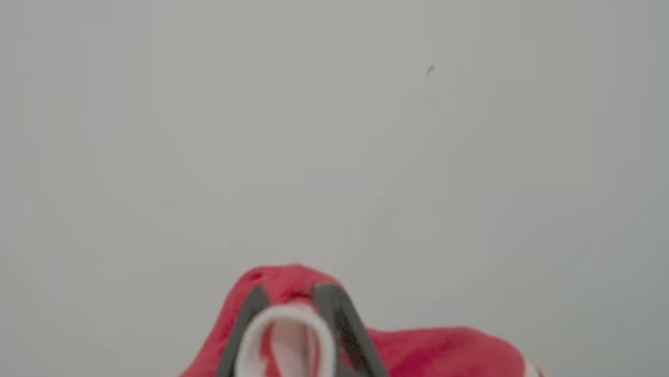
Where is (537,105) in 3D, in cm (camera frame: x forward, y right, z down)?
(44.3, 15.6, -6.4)

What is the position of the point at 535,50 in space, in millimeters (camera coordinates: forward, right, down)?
(426, 147, -101)

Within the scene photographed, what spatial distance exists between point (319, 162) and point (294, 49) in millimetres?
93

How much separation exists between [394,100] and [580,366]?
12.87 inches

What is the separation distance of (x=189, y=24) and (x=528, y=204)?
0.311 m

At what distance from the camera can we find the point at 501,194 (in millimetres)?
476

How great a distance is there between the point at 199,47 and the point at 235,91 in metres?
0.043

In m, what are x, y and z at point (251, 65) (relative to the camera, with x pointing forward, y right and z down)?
(0.437, -0.065, -0.095)

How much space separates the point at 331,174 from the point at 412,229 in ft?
0.282

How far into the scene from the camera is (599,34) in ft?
1.372

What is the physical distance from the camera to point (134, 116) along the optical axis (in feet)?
1.498

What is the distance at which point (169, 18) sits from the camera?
1.396 ft

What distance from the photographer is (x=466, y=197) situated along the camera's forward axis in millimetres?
476

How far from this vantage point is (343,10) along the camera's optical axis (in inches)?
16.42

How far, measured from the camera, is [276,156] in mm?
464

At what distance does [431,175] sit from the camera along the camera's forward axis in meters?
0.469

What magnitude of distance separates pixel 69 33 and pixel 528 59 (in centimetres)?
35.2

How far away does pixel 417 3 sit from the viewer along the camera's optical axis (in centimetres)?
41.4
